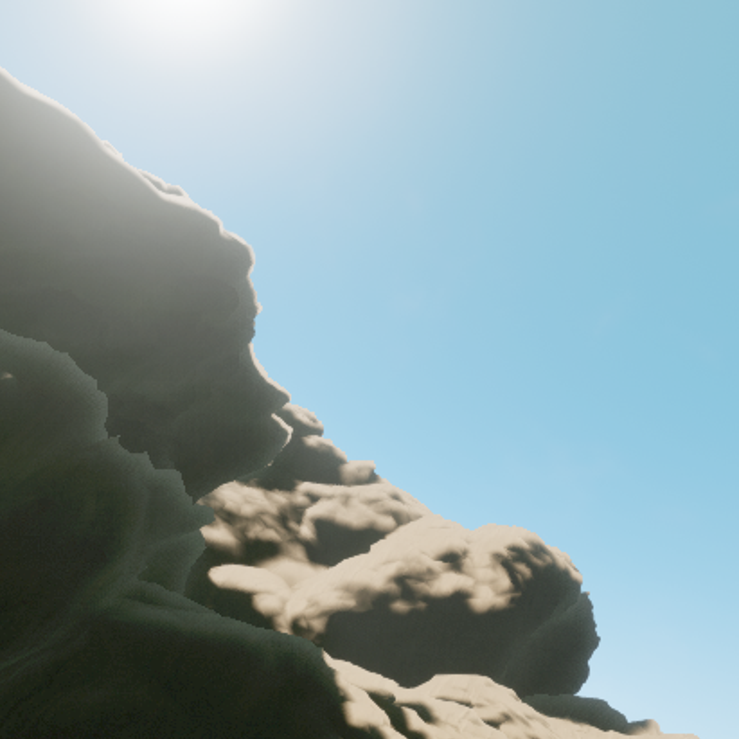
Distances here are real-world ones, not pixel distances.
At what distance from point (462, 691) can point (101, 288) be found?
51123 millimetres

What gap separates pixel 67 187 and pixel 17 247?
15.6 ft

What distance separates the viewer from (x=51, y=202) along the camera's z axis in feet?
114

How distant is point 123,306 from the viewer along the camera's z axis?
125ft

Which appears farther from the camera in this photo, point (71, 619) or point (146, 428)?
point (146, 428)

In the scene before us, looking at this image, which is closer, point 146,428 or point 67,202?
point 67,202

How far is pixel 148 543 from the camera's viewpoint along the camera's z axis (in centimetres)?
2559

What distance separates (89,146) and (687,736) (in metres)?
77.8

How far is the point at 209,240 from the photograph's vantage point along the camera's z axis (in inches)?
1730

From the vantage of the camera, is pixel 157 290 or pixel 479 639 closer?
pixel 157 290

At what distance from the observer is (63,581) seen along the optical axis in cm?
1835

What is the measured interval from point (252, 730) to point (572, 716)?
62.8m

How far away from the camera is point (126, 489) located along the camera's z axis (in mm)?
21043

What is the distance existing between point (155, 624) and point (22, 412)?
28.6 ft

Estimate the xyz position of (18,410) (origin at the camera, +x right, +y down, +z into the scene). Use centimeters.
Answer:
(-1033, 130, 1798)

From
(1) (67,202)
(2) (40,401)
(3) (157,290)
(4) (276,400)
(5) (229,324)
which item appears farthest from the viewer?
(4) (276,400)

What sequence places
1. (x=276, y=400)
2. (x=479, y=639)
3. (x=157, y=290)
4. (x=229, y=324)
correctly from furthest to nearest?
(x=479, y=639) → (x=276, y=400) → (x=229, y=324) → (x=157, y=290)

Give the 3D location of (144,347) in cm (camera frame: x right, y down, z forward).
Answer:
(-1486, -130, 4001)

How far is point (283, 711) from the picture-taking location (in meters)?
22.1

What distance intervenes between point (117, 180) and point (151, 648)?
1156 inches

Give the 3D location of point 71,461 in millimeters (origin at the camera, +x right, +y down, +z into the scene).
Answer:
(-9427, 3000, 19087)

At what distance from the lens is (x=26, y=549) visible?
16.9m

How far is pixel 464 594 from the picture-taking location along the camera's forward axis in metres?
77.6
